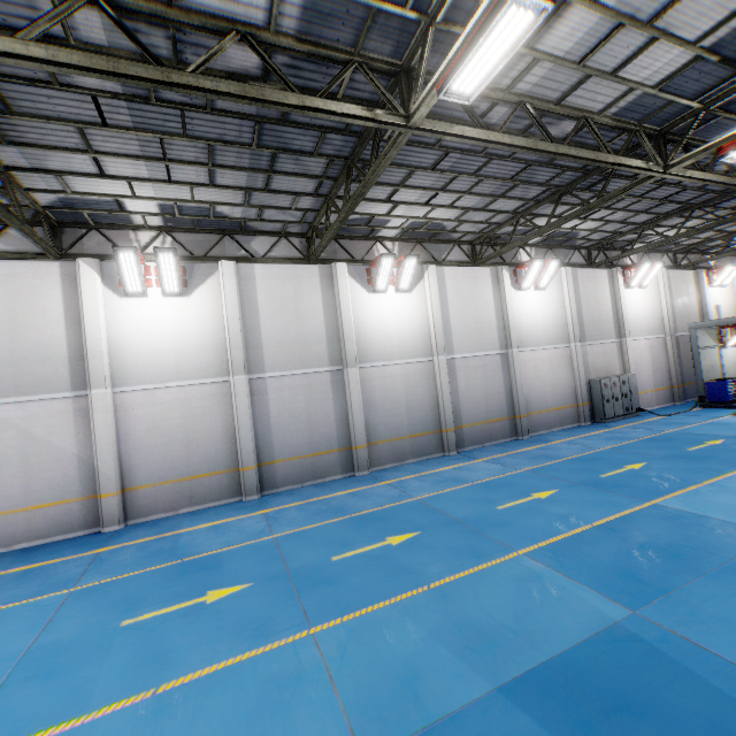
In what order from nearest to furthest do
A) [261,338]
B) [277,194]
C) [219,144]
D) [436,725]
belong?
[436,725] → [219,144] → [277,194] → [261,338]

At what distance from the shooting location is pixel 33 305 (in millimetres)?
10492

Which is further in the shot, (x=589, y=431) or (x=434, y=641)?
(x=589, y=431)

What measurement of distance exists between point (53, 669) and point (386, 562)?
204 inches

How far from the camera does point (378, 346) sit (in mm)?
14516

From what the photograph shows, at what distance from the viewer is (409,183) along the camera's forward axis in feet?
35.9

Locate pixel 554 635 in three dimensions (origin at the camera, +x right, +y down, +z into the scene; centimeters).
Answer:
(242, 347, 477)

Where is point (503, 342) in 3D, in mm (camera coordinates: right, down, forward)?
(6214, -1190, 16922)

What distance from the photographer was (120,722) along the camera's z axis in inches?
165

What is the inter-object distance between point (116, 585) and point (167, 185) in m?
9.45

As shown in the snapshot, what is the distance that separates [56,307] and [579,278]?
21883mm

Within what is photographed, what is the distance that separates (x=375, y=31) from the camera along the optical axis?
19.7 feet

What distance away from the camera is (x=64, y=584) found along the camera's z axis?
25.2 feet

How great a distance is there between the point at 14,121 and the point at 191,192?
140 inches

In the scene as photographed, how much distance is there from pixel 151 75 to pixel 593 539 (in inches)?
417

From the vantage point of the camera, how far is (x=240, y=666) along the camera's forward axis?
4.85 meters

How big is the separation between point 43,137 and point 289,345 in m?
7.87

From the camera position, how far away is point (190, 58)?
6.11 metres

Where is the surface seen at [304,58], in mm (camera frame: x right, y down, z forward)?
(-1100, -5343, 6344)

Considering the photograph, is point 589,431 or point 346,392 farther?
point 589,431

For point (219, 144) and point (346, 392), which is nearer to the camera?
point (219, 144)

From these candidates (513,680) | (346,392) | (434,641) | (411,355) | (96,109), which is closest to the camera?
(513,680)

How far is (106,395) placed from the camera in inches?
426
